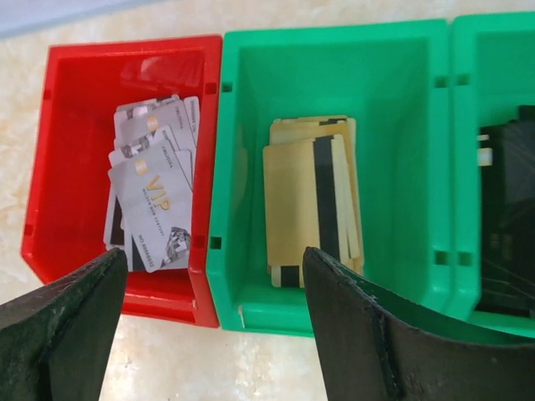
### Looking at this photo's reflection in a mirror, which side of the picture is the red bin at (104, 76) on, right or left?
right

### With x growing to the right, is centre_x minus the red bin at (104, 76)'s x greater than zero?
yes

### Would the part of the green plastic bin at (366, 72) be in the half of this photo touching the neighbouring image if the neighbour went on the right?
yes

